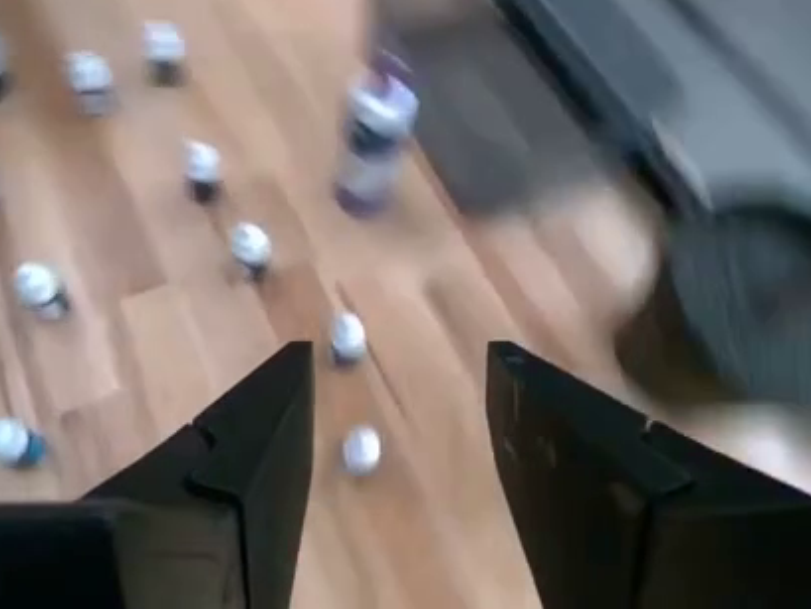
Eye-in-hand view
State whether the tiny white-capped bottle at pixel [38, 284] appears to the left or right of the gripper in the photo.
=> left
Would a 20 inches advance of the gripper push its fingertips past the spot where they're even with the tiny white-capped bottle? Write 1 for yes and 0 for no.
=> 1
